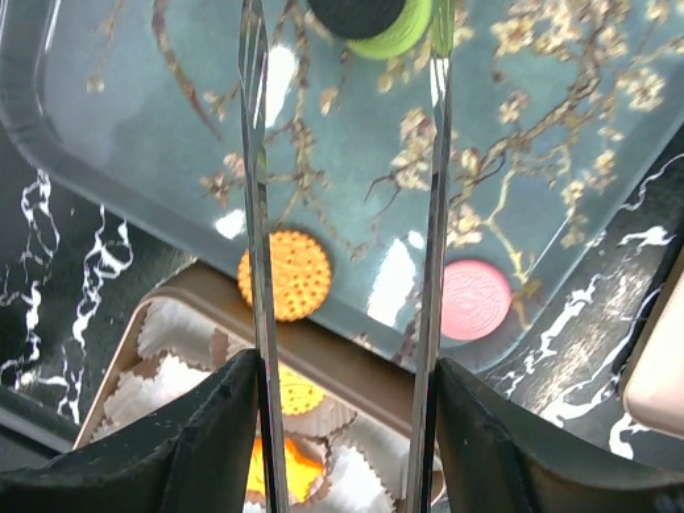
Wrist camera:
<question>If a strip of tape covers one side edge of the picture far enough to hide the pink cookie at pixel [473, 301] but not the black cookie at pixel [359, 0], which edge is it on: right or left?
1: left
2: right</question>
<answer>2: right</answer>
<question>If the orange cookie at pixel [284, 274] and the pink cookie at pixel [473, 301] traded places in a tray, with the orange cookie at pixel [284, 274] moving to where the pink cookie at pixel [473, 301] is, which way in the image would the orange cookie at pixel [284, 274] move, left or right?
1: right
2: left</question>
<answer>1: right</answer>
